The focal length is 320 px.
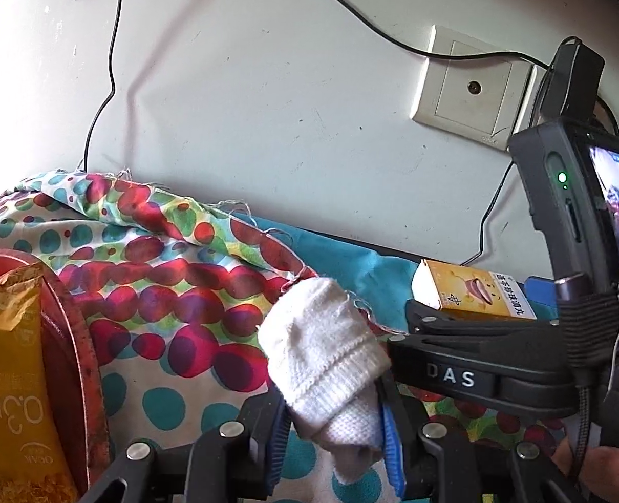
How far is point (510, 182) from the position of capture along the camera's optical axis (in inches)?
9.11

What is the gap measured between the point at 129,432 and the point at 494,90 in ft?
1.047

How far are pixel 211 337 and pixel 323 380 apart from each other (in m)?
0.104

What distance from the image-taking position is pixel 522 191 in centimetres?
23.2

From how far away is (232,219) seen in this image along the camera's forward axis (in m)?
0.224

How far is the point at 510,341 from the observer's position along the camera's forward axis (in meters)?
0.094

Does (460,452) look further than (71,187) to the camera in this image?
No

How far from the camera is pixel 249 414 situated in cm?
8.3

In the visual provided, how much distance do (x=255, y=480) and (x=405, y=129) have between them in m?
0.247

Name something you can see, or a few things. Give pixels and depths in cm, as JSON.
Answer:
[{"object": "red tray", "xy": [66, 330], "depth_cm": 12.0}, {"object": "spotted cloth", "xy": [174, 290], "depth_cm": 19.7}, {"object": "sock", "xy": [318, 342], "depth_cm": 9.4}]

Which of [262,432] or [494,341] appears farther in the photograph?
[494,341]

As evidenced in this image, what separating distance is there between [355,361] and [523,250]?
264 millimetres

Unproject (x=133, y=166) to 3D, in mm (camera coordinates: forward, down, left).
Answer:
(293, -95, 189)

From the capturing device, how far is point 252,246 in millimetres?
218

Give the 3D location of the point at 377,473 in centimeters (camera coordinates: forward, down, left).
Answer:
(11.8, 10.3, -3.0)

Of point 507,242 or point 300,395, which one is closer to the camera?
point 300,395

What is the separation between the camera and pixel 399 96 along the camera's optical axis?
21.9 centimetres

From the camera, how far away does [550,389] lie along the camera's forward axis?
68 mm
